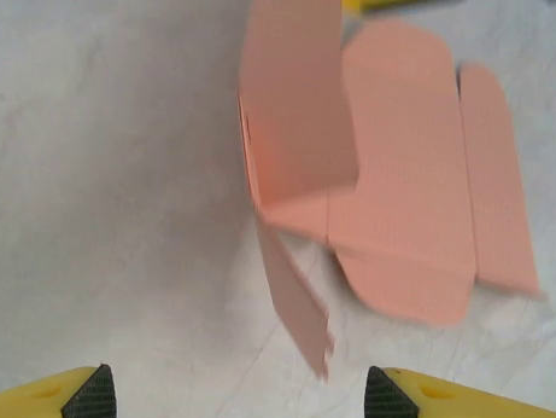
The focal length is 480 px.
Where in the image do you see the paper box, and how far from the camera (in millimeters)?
(401, 201), 304 millimeters

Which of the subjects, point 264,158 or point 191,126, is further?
point 191,126

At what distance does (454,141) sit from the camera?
34.2 centimetres

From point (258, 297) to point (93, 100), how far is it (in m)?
0.14

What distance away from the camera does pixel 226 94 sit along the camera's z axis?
0.29 meters

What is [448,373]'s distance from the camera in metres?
0.27

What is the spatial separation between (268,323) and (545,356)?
176 millimetres

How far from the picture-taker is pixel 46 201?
0.23 m

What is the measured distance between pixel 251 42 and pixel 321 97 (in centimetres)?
4.2

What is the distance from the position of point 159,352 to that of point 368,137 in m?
0.19

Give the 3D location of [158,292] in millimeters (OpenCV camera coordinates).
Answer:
(-60, 42, 231)

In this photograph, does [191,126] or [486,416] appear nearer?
[486,416]

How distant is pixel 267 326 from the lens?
0.800 feet

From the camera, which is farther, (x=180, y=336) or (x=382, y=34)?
(x=382, y=34)

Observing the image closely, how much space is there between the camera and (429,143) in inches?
13.11

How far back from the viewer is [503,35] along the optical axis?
0.41 meters

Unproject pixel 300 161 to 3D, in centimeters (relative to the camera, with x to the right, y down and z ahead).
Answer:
(0.6, -1.4, 14.1)

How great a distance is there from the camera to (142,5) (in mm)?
299
